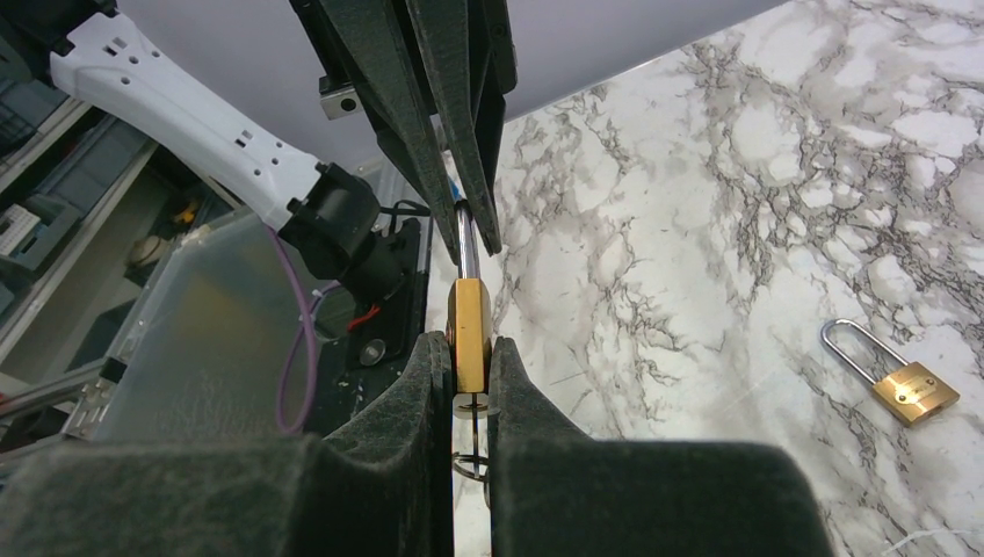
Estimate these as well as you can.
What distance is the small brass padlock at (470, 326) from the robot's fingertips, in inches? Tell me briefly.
Right now, the small brass padlock at (470, 326) is 0.9 in from the gripper tips.
